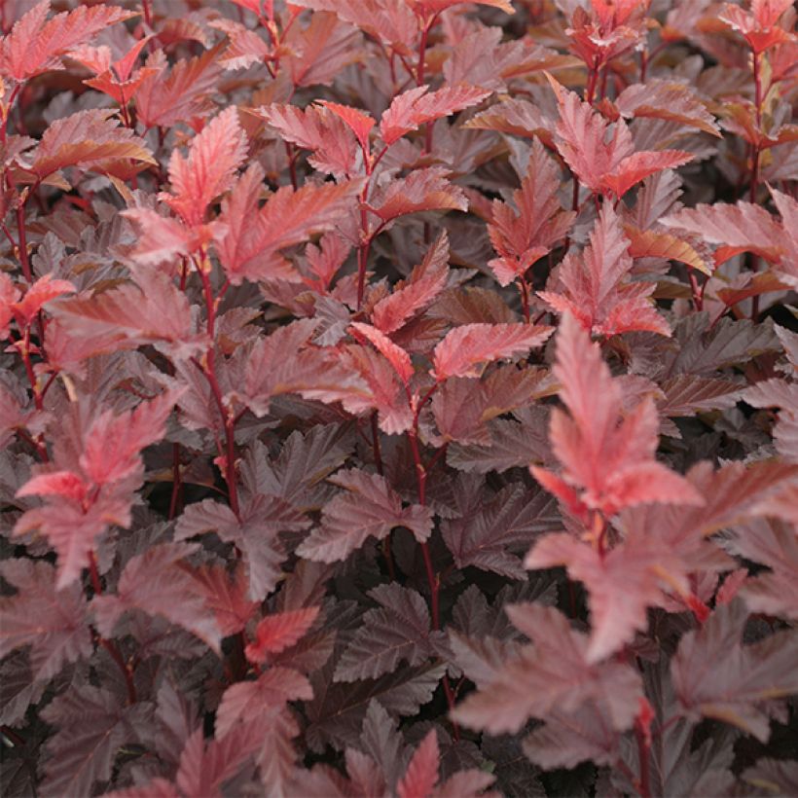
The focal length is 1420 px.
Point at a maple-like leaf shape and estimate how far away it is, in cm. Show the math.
Pixel: (604, 438)
Endpoints: (563, 315), (634, 504)
Size in pixels = √((634 - 563)² + (504 - 315)²) = 202 px
Physical size ≈ 7.2 cm
Distance from the camera = focal length · physical size / size in pixels = 1420 · 7.2 / 202 = 50.6 cm
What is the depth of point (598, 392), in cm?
50.8
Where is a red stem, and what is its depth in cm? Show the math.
Pixel: (756, 163)
Endpoints: (754, 319), (756, 53)
Size in pixels = √((756 - 754)² + (319 - 53)²) = 266 px
Physical size ≈ 13.7 cm
Distance from the camera = focal length · physical size / size in pixels = 1420 · 13.7 / 266 = 73.1 cm
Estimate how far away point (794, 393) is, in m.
0.60
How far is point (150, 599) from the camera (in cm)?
53.7
